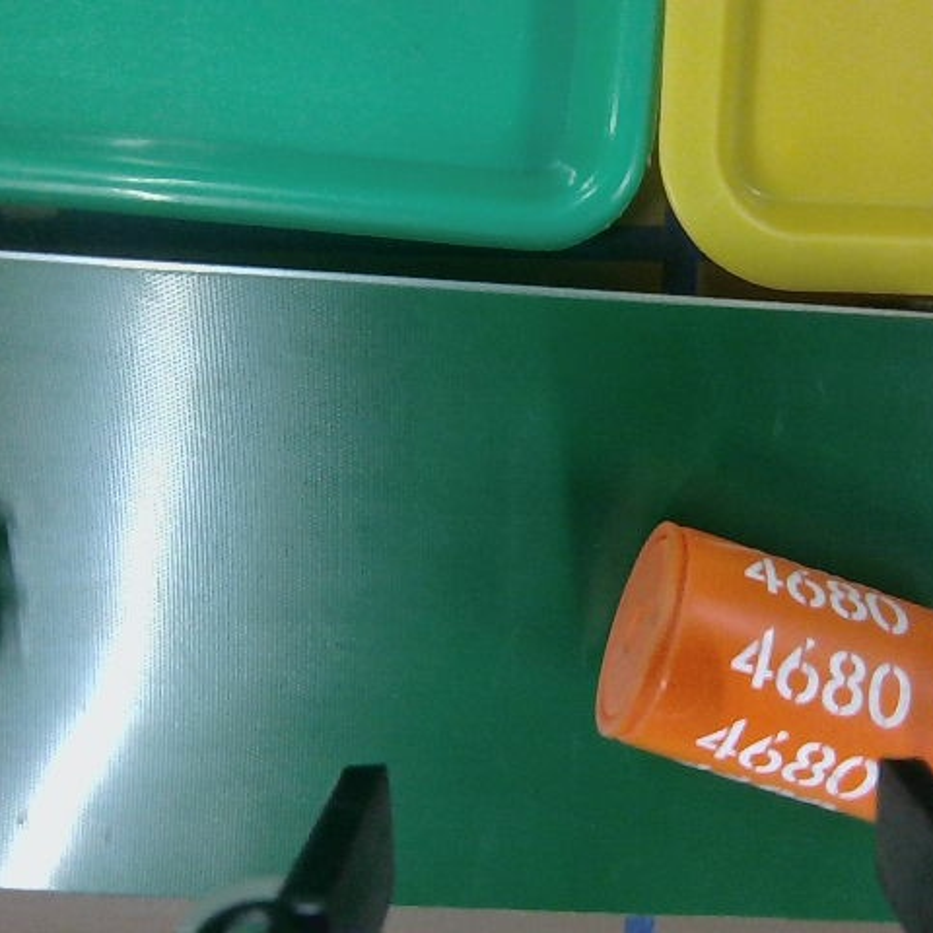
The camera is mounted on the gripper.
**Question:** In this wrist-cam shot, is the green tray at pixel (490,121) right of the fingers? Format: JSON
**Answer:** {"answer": false}

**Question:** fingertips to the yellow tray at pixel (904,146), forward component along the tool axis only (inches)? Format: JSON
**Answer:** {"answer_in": 4.2}

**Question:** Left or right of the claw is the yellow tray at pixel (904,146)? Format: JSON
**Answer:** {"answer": "right"}

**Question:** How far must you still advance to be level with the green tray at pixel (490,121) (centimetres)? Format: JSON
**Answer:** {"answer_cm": 10.2}

